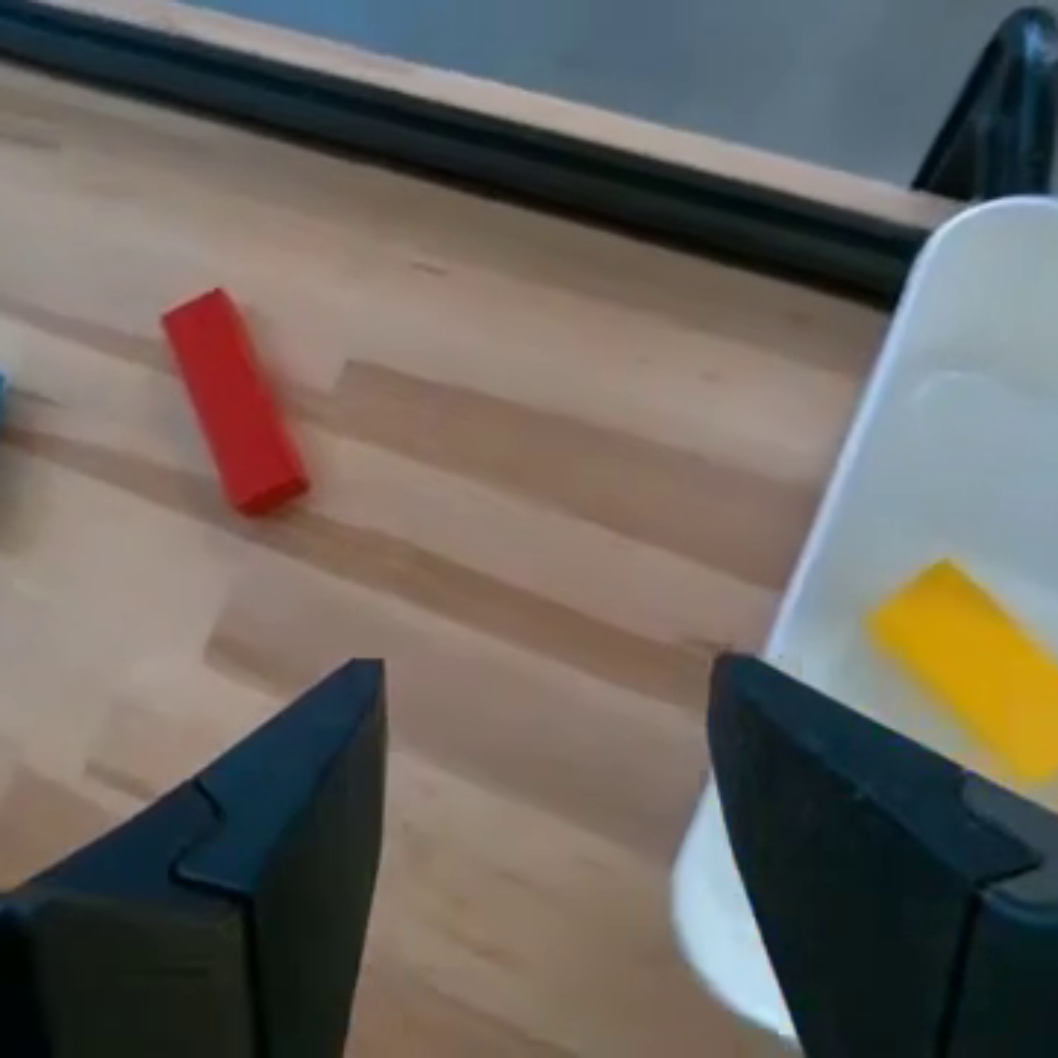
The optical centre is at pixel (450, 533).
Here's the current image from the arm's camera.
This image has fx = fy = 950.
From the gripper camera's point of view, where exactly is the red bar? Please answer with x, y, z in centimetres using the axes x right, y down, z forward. [-7.2, -3.5, 31.6]
